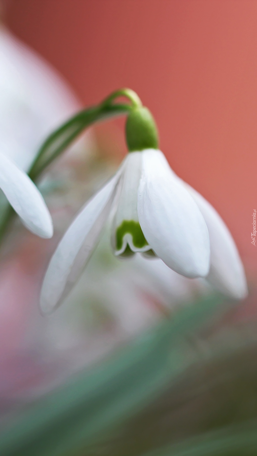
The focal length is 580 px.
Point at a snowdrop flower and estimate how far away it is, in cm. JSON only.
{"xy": [148, 222], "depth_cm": 7.3}
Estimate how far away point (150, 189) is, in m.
0.076
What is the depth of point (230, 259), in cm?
8.3
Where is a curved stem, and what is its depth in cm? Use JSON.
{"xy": [125, 94], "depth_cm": 8.7}
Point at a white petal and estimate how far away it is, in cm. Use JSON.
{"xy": [77, 248], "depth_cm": 7.8}
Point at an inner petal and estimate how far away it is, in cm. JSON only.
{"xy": [129, 212], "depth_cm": 7.9}
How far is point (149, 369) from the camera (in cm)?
9.5
